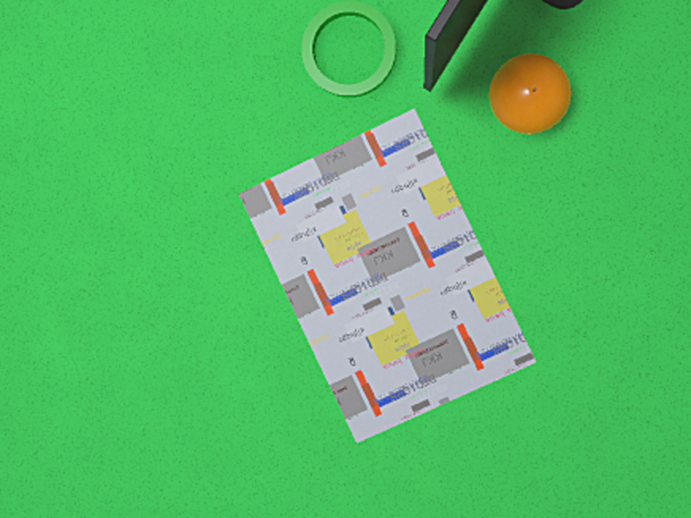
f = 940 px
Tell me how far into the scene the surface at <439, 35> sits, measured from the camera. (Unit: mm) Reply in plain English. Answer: Approximately 592 mm.
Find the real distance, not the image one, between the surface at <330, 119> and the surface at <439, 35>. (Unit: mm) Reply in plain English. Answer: Straight line: 412 mm.
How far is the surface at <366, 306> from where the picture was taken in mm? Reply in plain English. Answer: I'd estimate 1009 mm.
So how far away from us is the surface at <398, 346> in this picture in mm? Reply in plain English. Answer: It's about 1009 mm away.
